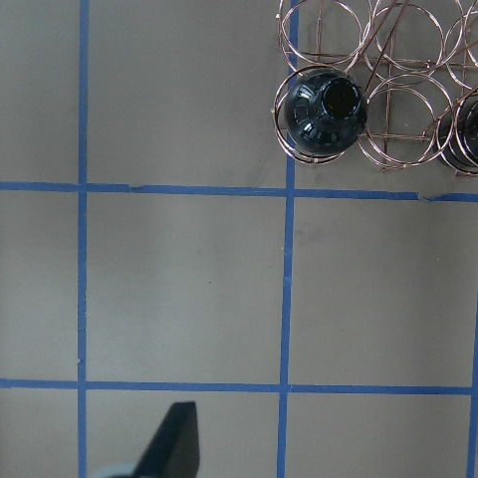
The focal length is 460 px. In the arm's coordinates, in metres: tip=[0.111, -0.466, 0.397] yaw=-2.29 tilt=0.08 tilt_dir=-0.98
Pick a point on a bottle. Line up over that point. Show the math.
Bottle: pixel (326, 105)
Where the gripper would land: (305, 283)
Error right in the picture ≈ 0.008 m
Error up in the picture ≈ 0.143 m
Picture right, in the arm's axes = (cos(yaw), sin(yaw)) = (cos(-2.29), sin(-2.29)) = (-0.659, -0.752)
Picture up, in the arm's axes = (-sin(yaw), cos(yaw)) = (0.752, -0.659)
Move = error right × picture right + error up × picture up = 0.008 × (-0.659, -0.752) + 0.143 × (0.752, -0.659) = (0.102, -0.100) m
New position = tip + move = (0.111, -0.466) + (0.102, -0.100) = (0.213, -0.566) m
Length of the move = √(0.102² + (-0.100)²) = 0.143 m
Lined up before moving (within 0.02 m)? 0.143 ≥ 0.02, so no
